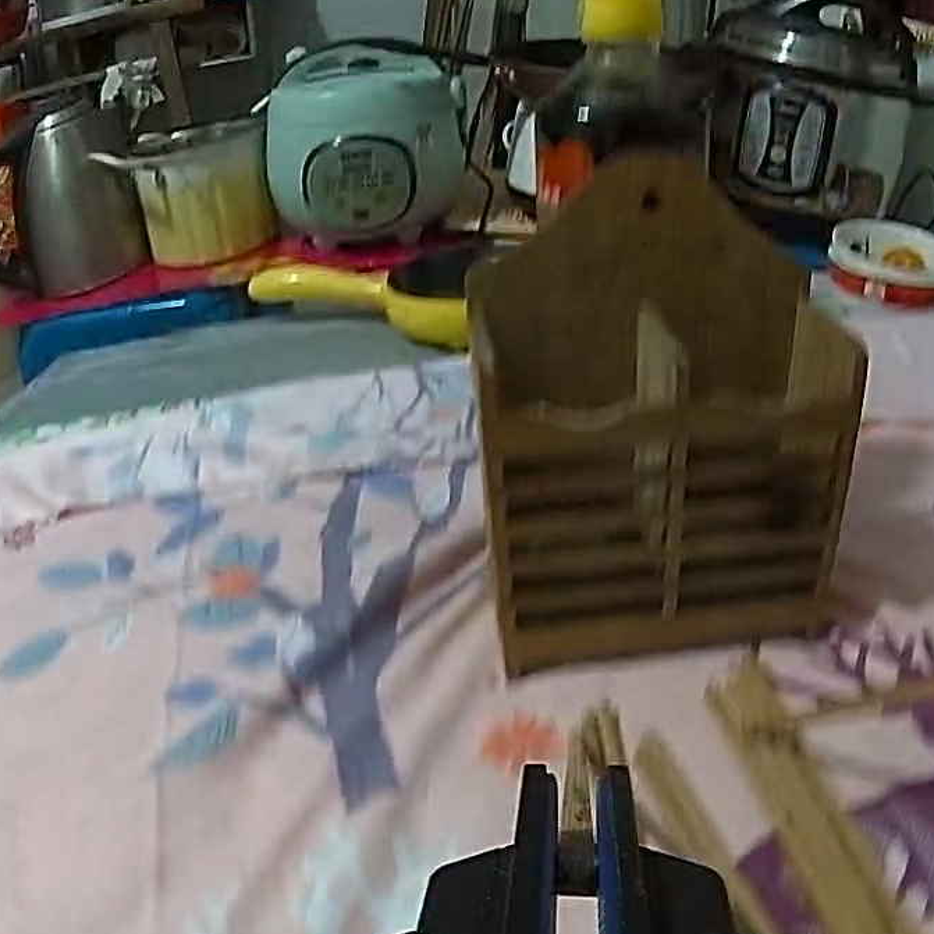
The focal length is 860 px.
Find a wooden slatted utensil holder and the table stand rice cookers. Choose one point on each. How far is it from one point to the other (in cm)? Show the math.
Wooden slatted utensil holder: at (670, 490), depth ≈ 31.7 cm
Table stand rice cookers: at (363, 149), depth ≈ 75.2 cm
Gap across the image ≈ 46.1 cm
Depth gap = 75.2 - 31.7 = 43.5 cm
Straight-line distance = √(gap across the image² + depth gap²) = √(46.1² + 43.5²) = 63.4 cm
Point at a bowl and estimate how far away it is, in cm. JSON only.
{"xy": [895, 265], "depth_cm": 68.8}
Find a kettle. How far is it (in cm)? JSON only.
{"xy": [53, 198], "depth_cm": 74.2}
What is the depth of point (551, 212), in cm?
31.3
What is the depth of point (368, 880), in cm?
27.0
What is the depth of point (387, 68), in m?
0.758
